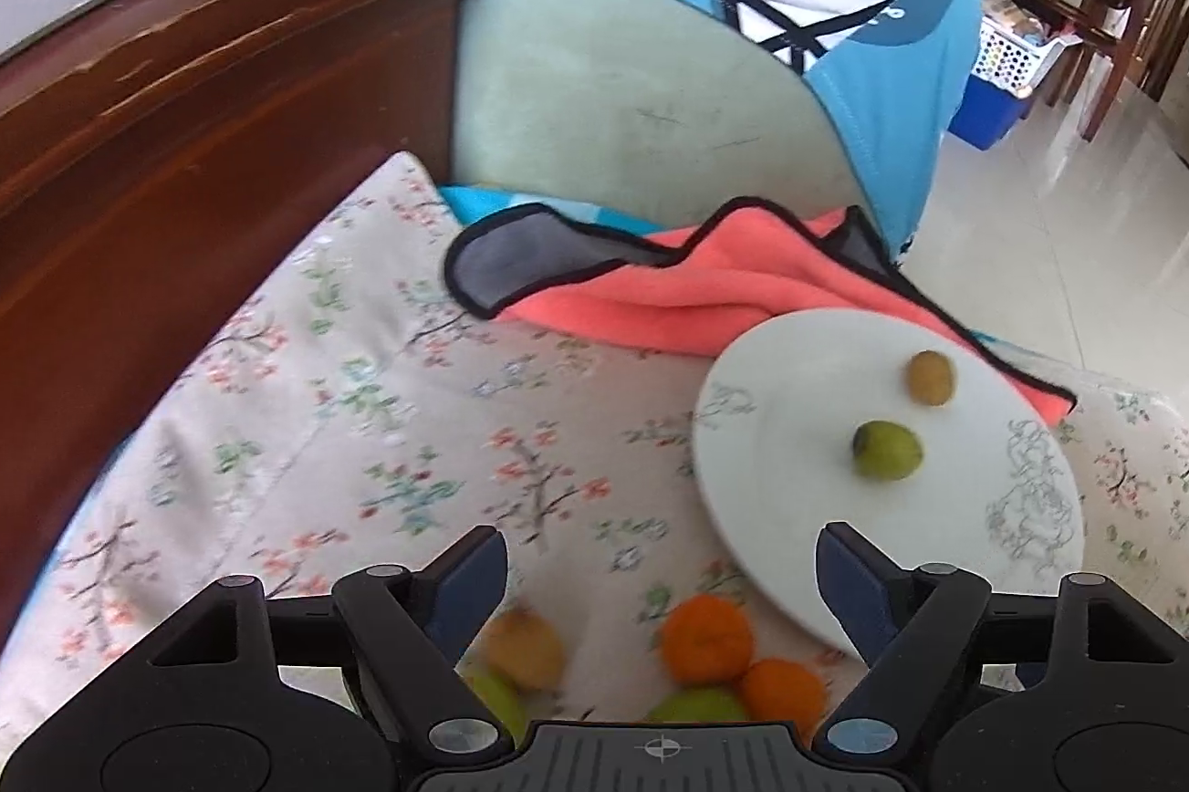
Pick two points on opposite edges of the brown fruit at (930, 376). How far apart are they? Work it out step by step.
Actual size ≈ 2.9 cm
Opposite edges: (930, 350), (930, 406)
Size in the image = 406 − 350 = 56 px
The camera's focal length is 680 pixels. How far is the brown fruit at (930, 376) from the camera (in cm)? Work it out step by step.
Depth = focal length × actual size ÷ size in the image = 680 × 2.9 ÷ 56 = 35.2 cm
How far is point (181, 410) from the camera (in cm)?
21.9
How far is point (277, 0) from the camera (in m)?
0.199
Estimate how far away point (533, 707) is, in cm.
20.9
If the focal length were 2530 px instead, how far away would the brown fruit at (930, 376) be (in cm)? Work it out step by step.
Depth = focal length × actual size ÷ size in the image = 2530 × 2.9 ÷ 56 = 131.0 cm
